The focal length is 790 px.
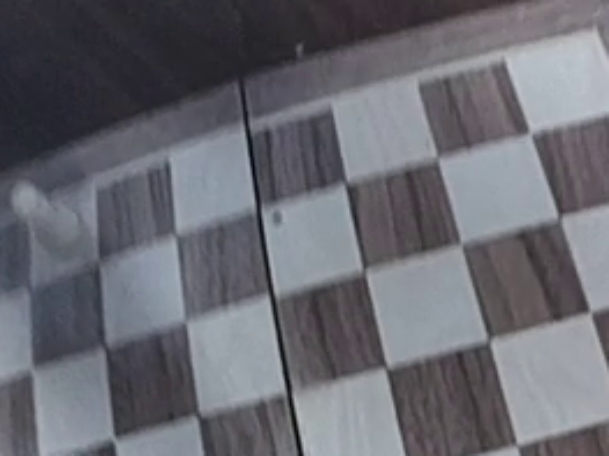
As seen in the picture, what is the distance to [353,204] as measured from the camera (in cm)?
24.2

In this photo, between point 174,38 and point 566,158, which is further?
point 174,38

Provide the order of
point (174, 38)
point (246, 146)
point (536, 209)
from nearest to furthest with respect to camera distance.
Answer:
point (536, 209) < point (246, 146) < point (174, 38)

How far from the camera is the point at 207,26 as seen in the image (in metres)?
0.331

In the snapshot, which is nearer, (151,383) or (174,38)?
(151,383)

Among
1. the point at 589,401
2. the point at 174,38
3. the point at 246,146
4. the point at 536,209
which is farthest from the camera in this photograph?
the point at 174,38

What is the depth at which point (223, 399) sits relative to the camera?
8.92 inches

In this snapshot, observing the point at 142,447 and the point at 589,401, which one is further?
the point at 142,447

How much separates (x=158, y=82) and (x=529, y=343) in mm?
194

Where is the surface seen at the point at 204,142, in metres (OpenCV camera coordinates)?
(-0.034, -0.029, 0.269)

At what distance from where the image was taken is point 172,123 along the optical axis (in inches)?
10.93

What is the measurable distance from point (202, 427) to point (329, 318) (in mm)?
49

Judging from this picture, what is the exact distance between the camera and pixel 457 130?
0.243 meters

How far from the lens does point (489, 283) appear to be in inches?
8.59

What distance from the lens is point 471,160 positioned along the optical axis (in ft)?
0.777

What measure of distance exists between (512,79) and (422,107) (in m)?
0.031

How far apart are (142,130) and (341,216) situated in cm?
8.7

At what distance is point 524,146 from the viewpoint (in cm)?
23.4

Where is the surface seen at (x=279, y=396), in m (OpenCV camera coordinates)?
(-0.008, 0.048, 0.222)

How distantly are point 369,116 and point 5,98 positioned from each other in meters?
0.191

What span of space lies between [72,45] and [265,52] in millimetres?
101

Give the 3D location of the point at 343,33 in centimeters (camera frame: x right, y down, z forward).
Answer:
(1.4, -7.7, 30.7)

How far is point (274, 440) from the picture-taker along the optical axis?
8.52 inches
